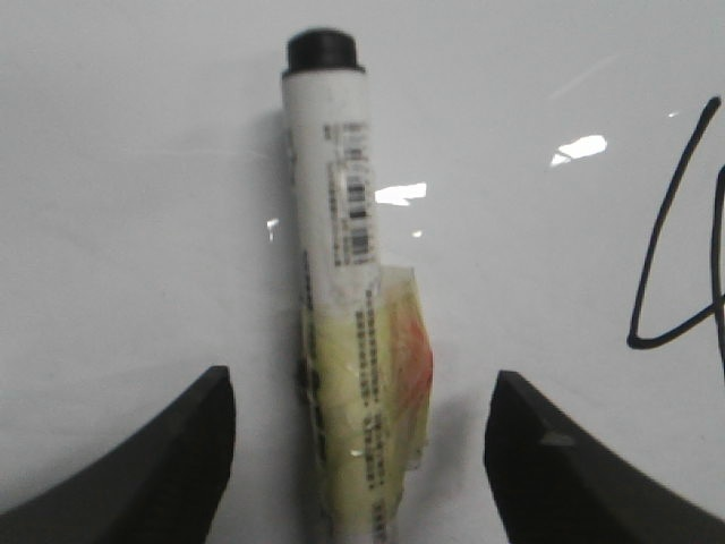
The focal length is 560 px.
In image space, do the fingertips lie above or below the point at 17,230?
below
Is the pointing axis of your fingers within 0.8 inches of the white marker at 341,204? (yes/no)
no
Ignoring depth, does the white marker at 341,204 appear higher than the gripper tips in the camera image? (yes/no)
yes
